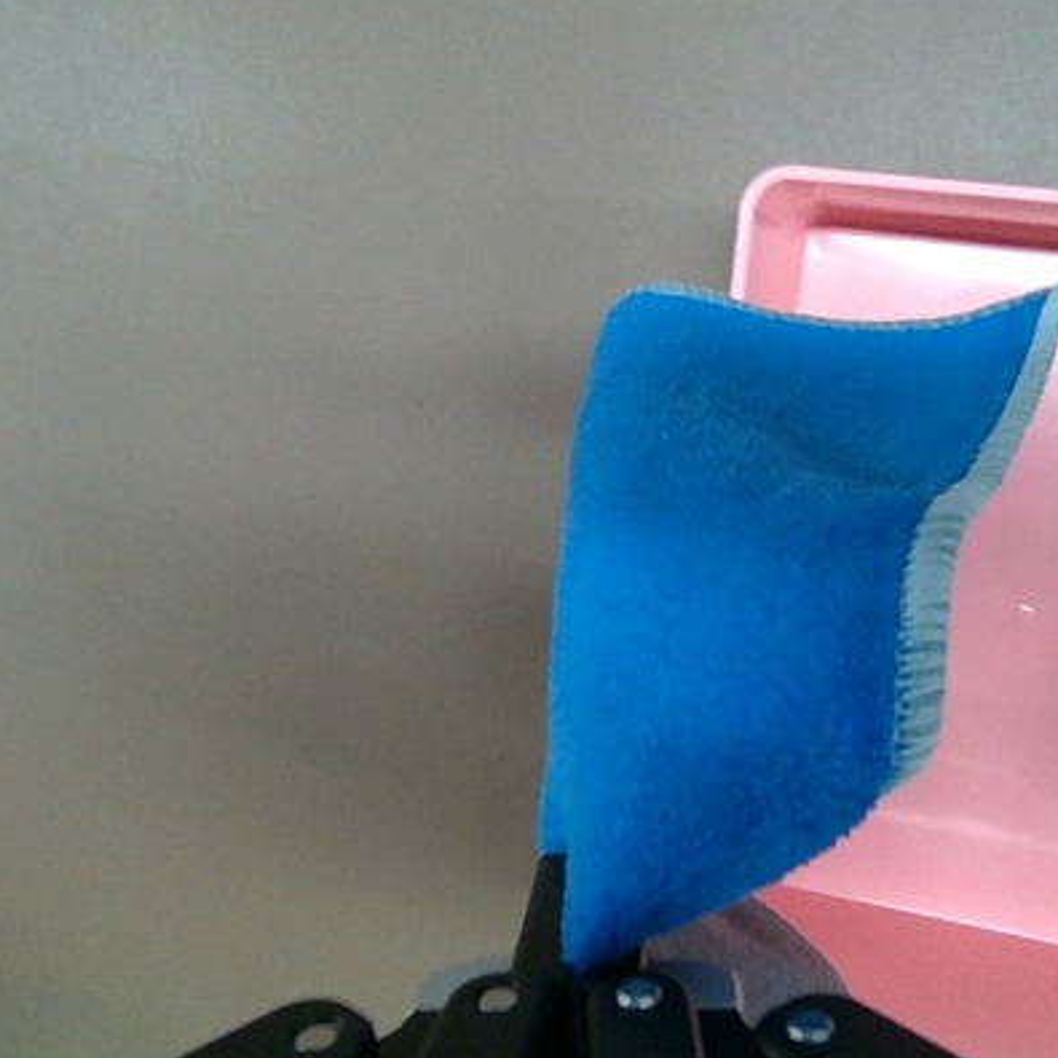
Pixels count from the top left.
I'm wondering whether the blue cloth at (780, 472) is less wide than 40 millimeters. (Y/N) N
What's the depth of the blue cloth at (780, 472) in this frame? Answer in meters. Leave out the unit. 0.147
